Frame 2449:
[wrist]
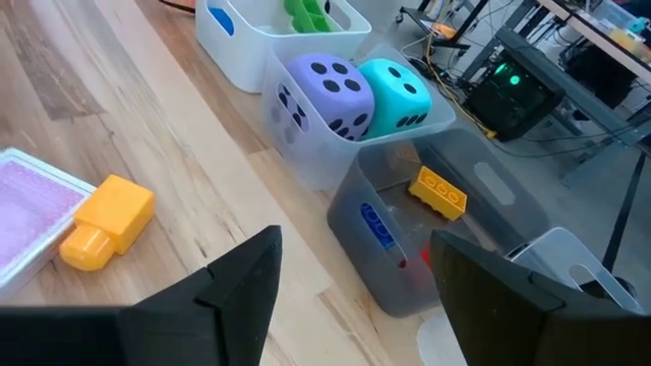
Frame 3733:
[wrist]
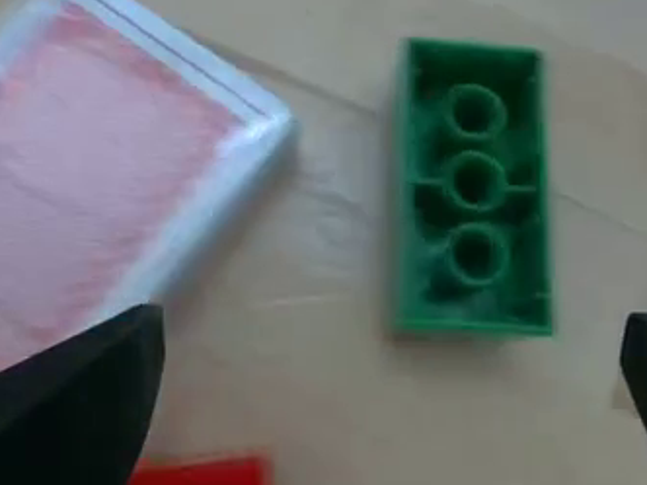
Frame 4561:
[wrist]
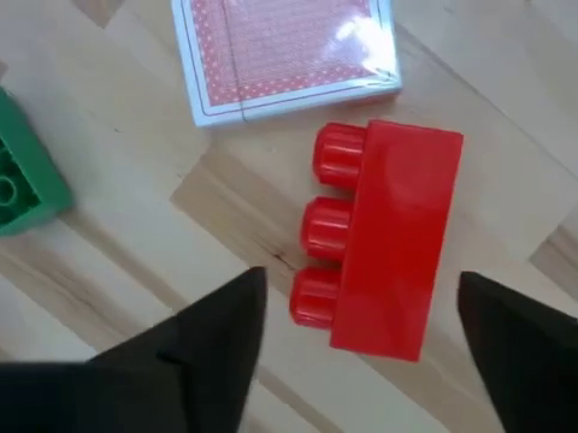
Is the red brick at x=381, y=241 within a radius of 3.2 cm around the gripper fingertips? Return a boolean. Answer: False
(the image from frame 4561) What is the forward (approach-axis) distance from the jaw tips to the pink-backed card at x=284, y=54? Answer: 8.1 cm.
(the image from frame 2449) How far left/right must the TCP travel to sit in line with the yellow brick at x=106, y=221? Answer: Left 14.9 cm.
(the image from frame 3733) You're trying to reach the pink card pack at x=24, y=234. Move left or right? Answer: Left.
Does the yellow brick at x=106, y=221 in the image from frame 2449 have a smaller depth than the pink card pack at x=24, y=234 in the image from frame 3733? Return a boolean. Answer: False
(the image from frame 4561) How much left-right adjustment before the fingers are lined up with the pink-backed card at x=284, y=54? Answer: Left 2.8 cm.
